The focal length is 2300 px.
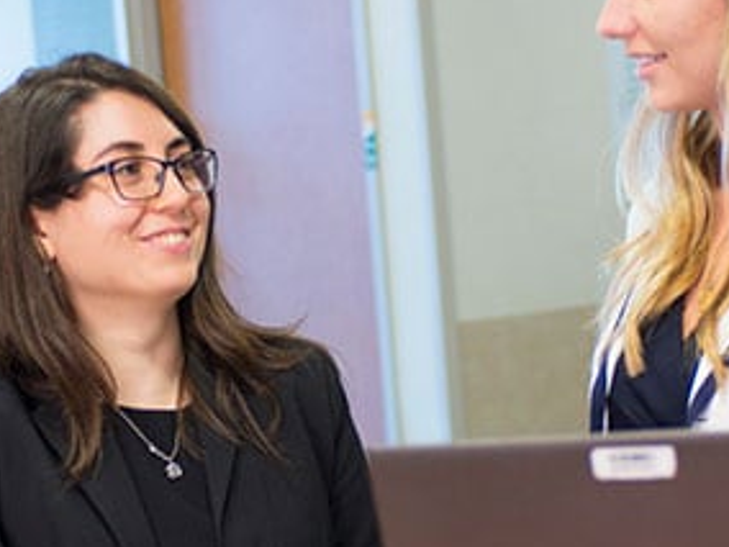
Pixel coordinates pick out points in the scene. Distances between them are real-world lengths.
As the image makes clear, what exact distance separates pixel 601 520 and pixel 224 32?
6.01 meters

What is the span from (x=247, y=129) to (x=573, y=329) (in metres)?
1.27

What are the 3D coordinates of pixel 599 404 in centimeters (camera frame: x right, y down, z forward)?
(25, 14, 246)

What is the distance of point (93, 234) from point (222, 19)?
5.03 meters

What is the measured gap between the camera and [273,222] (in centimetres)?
740

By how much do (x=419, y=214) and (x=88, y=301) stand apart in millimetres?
4236

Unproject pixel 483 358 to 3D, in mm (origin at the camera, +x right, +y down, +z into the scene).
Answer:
(355, 252, 6811)

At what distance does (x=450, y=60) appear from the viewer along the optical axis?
6.69 metres

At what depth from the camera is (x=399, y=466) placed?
1.58 m

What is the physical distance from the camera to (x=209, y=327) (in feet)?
8.40

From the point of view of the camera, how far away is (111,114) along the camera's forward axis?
2.52 meters

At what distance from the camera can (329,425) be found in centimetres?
255

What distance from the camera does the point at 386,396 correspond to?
6.97m

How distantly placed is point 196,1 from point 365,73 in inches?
36.1

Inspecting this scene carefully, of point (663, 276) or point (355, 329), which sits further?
point (355, 329)

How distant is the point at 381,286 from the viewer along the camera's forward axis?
6.90m

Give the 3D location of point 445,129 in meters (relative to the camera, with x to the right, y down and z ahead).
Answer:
(0.24, -0.42, 6.69)

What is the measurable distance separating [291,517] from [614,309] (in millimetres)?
423

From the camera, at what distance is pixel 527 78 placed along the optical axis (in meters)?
6.83

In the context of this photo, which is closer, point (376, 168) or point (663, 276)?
point (663, 276)
